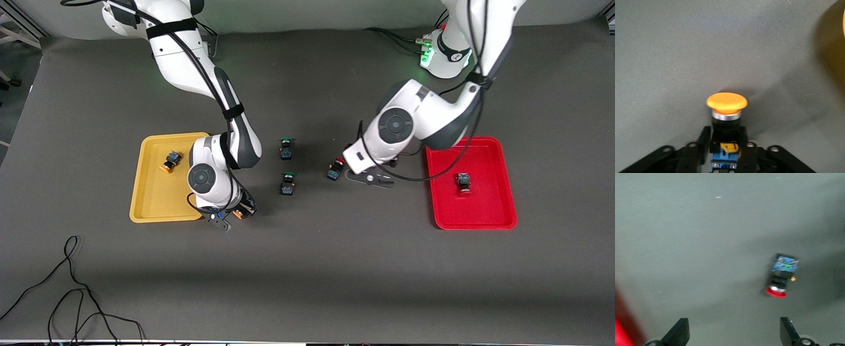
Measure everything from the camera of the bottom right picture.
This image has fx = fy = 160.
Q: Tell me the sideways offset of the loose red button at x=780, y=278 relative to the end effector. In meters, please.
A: Approximately 0.075 m right.
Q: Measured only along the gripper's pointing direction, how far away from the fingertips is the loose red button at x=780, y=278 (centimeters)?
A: Around 12.2 cm forward.
